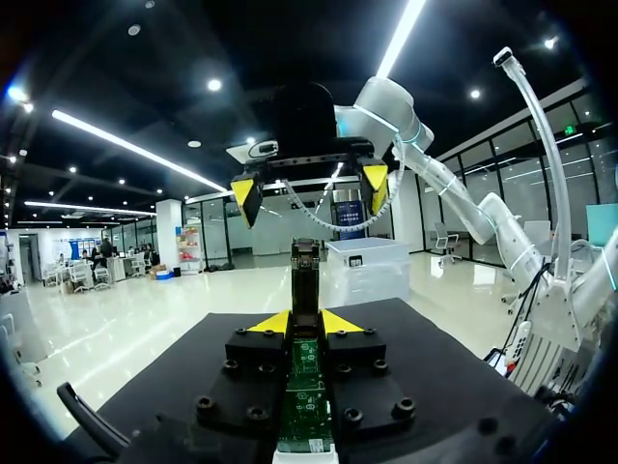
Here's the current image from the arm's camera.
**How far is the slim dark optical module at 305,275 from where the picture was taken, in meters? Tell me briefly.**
It's 0.12 metres away.

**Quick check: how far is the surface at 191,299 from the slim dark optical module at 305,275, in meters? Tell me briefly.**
They're about 3.85 metres apart.

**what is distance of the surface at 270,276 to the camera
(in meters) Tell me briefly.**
4.58 metres.

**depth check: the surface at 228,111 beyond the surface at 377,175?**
Yes

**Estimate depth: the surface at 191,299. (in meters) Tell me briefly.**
3.10 metres, roughly.

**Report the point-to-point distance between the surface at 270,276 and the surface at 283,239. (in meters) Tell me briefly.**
Close to 1.41 metres.

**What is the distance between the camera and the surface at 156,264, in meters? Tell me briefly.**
It's 4.99 metres away.

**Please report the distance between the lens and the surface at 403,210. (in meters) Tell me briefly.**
Close to 5.22 metres.

